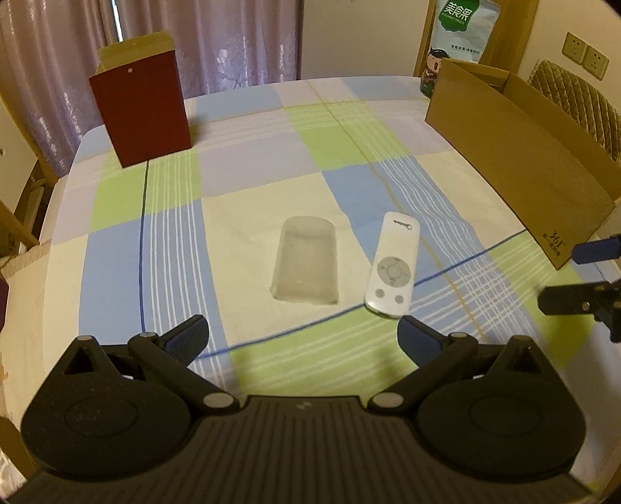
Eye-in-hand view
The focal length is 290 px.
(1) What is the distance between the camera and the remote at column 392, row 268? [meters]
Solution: 0.250
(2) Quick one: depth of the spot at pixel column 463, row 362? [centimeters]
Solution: 7.6
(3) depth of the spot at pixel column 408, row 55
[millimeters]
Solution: 604
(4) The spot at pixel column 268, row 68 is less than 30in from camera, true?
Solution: No
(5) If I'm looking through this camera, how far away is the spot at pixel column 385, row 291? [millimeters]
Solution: 237
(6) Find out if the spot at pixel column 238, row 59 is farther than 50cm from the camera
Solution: Yes
